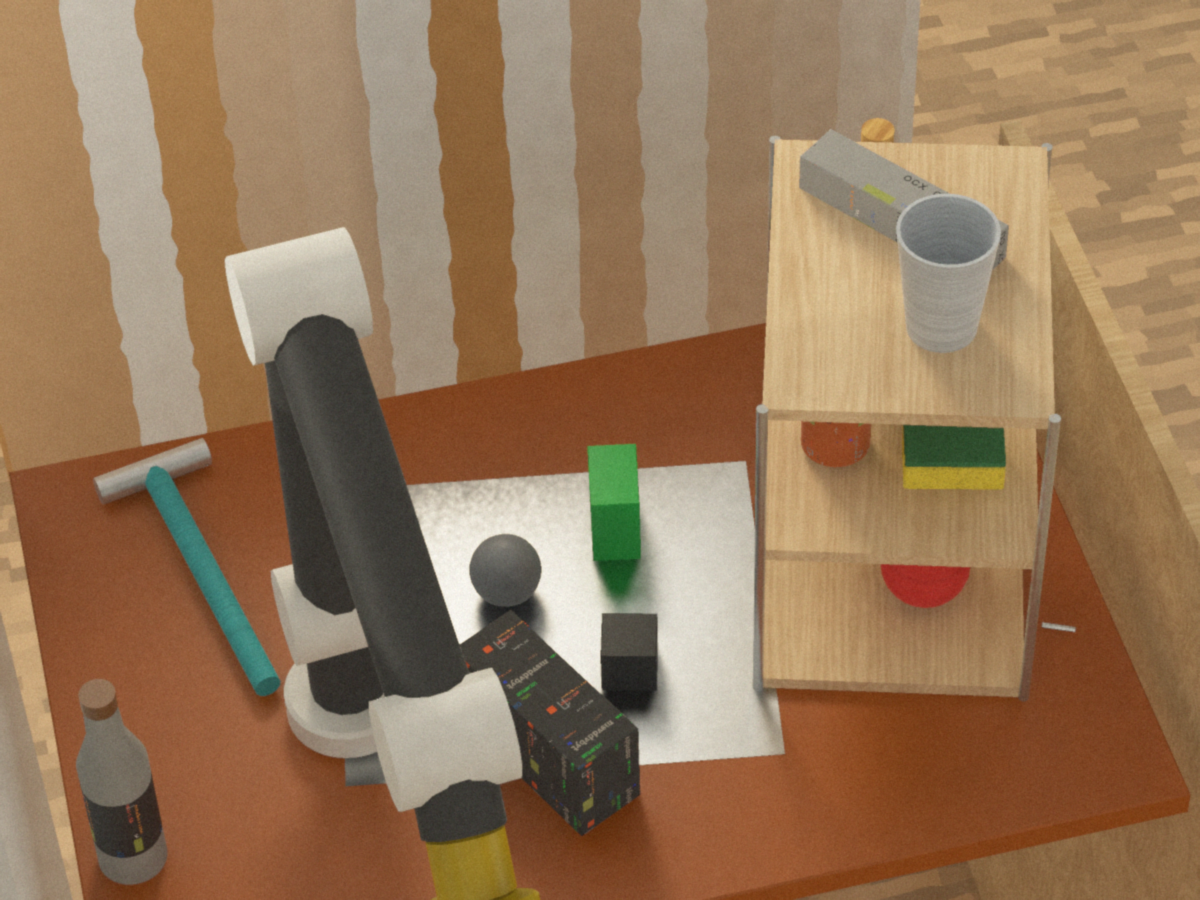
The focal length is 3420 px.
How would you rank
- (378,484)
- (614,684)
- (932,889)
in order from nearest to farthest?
(378,484)
(614,684)
(932,889)

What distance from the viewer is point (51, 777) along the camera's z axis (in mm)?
4129

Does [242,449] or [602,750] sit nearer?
[602,750]

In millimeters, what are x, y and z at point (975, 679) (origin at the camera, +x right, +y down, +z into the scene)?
(335, 205, 3051)

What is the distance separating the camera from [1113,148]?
4.804 metres

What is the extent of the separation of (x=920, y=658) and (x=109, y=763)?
73.6cm

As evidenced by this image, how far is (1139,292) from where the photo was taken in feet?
15.151

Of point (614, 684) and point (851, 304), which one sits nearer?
point (851, 304)

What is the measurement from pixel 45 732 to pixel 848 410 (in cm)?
168.6

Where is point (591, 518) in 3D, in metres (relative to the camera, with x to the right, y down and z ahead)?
(-0.008, 0.062, 3.123)

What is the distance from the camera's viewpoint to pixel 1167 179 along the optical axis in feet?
15.618

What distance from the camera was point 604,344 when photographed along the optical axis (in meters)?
3.641

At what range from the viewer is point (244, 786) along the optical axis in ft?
9.876

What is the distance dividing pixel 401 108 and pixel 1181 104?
1.851 metres

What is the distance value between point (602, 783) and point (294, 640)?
0.954 ft

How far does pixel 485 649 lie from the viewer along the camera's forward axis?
9.776ft

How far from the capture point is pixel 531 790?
3.000 metres
